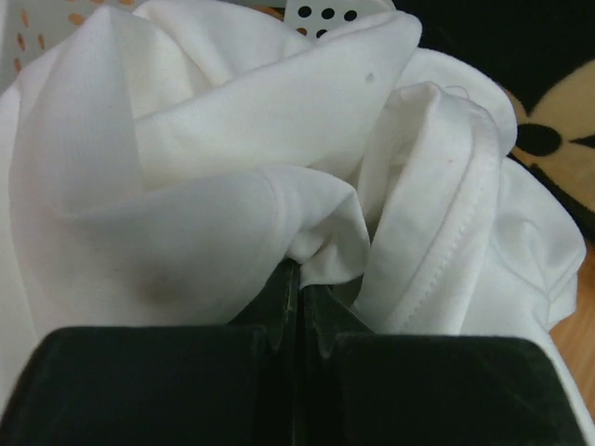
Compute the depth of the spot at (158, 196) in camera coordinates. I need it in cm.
It's 8.4 cm away.
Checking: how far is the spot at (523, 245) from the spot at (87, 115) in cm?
The distance is about 12.5 cm.
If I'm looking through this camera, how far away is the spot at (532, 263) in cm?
10.9 cm or so.
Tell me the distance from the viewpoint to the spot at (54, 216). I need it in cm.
8.3 cm or so.
